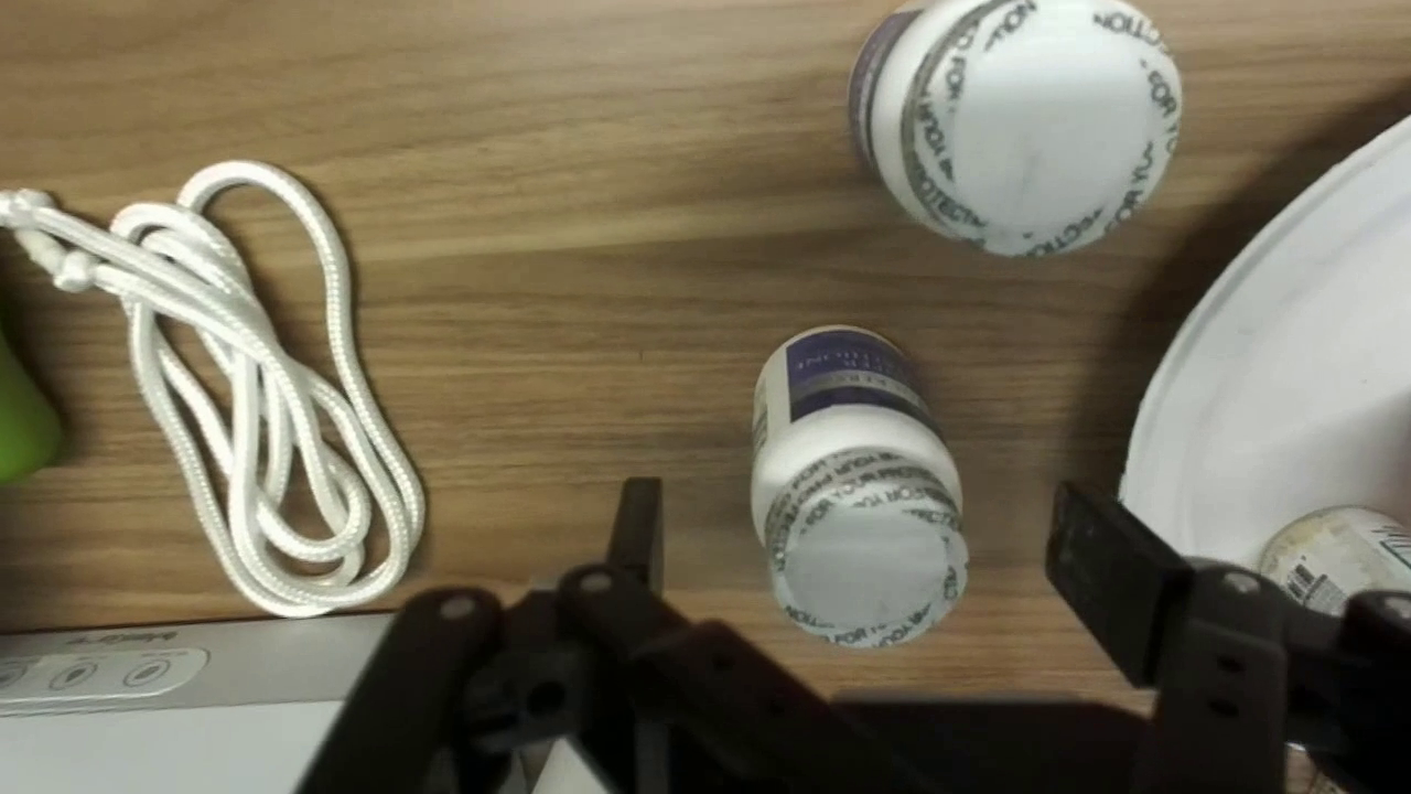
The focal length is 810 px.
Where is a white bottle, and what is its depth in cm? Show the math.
Position in the image: (859, 470)
Endpoints: (751, 496), (959, 476)
Size in pixels = √((959 − 751)² + (496 − 476)²) = 209 px
True size ≈ 4.3 cm
Depth = focal length × true size ÷ size in pixels = 810 × 4.3 ÷ 209 = 16.7 cm
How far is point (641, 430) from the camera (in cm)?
24.3
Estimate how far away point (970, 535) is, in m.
0.25
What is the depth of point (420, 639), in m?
0.10
